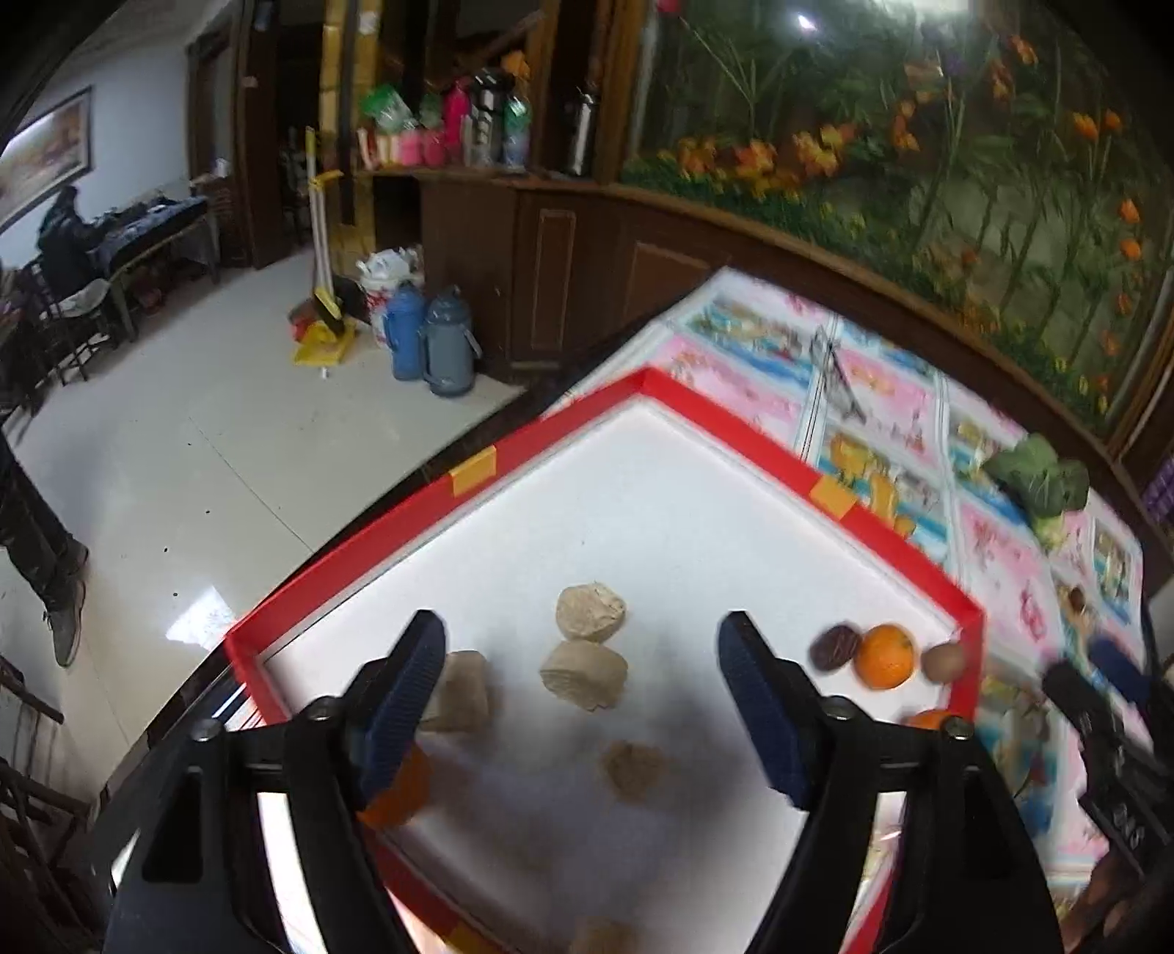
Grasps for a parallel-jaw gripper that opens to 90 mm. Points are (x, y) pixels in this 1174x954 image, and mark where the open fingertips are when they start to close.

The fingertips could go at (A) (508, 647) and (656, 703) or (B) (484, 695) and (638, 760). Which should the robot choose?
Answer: A

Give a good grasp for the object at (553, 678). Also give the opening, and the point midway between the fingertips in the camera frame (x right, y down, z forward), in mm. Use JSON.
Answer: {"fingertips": [[563, 728], [595, 636]], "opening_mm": 37, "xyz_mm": [-1, 64, 149]}

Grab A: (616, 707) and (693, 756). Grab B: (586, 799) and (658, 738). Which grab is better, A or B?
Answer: B

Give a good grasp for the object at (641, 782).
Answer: [[583, 744], [659, 803]]

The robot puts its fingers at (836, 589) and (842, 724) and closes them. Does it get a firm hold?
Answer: Yes

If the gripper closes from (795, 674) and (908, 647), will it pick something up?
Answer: Yes

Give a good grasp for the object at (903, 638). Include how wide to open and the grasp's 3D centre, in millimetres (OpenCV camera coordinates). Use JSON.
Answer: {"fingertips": [[829, 591], [903, 728]], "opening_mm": 78, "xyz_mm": [130, 74, 167]}

